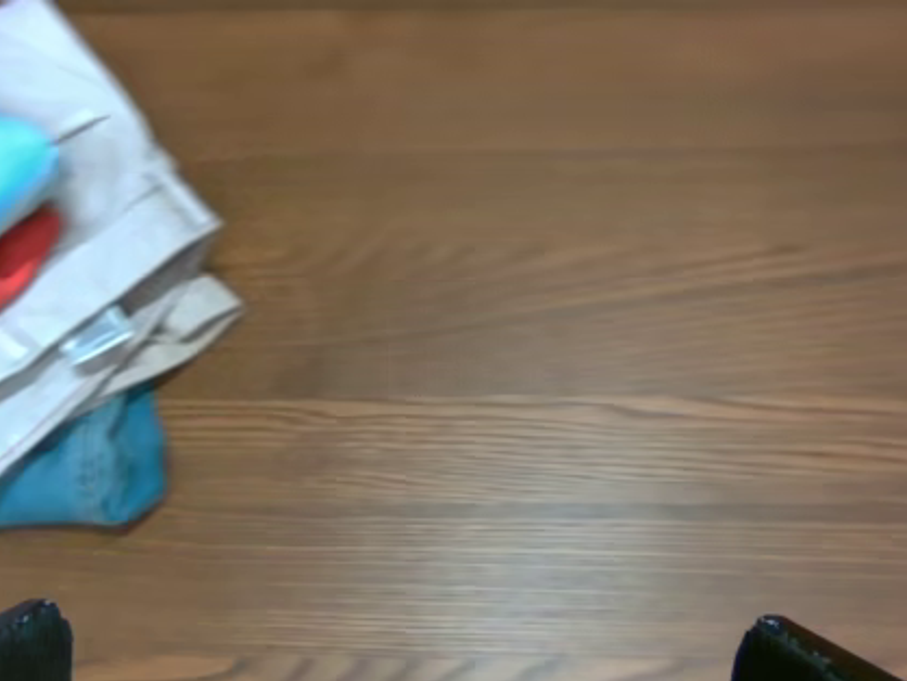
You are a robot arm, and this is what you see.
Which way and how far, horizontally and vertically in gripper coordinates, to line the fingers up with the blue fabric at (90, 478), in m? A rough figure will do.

You'd move 0.18 meters left and 0.15 meters down.

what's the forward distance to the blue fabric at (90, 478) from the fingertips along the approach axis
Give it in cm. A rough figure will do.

Roughly 27 centimeters ahead of the tips.

